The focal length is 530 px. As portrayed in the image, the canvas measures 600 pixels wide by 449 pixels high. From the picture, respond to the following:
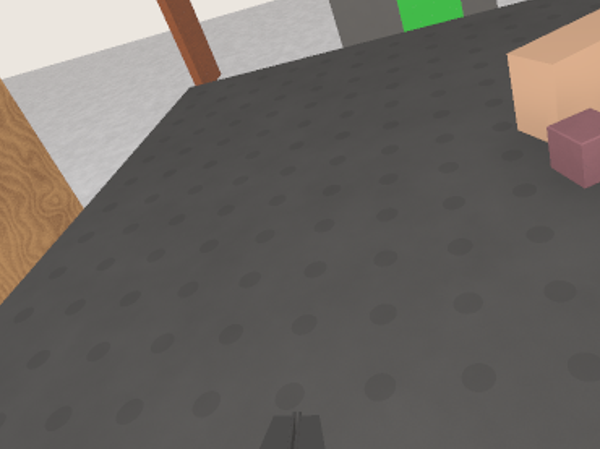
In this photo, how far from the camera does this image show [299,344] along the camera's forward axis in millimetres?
293

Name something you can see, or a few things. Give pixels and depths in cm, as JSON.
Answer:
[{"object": "block", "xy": [589, 146], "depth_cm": 29.6}]

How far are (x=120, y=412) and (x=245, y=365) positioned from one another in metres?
0.070

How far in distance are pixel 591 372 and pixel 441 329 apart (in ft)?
0.225

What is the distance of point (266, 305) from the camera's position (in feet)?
1.075

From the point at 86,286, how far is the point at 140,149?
24.4 centimetres

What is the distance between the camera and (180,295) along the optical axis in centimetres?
36.5

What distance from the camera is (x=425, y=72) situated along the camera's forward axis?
537 millimetres

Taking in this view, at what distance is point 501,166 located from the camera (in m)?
0.360

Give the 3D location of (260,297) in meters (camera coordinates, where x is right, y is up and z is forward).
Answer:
(-0.024, -0.044, 0.336)

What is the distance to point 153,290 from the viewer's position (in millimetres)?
380

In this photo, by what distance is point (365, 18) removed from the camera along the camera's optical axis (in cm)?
206.8

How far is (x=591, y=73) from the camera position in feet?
1.098

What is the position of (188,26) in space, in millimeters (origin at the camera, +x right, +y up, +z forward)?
(-576, 1032, 2724)
